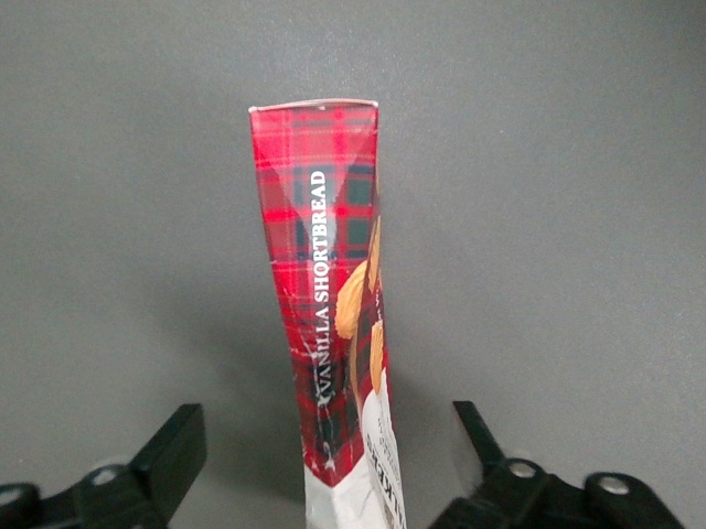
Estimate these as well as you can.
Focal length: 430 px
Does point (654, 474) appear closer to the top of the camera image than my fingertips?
no

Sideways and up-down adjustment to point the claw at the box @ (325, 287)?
right: 3mm, up: 51mm

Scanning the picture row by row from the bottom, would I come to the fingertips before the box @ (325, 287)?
yes

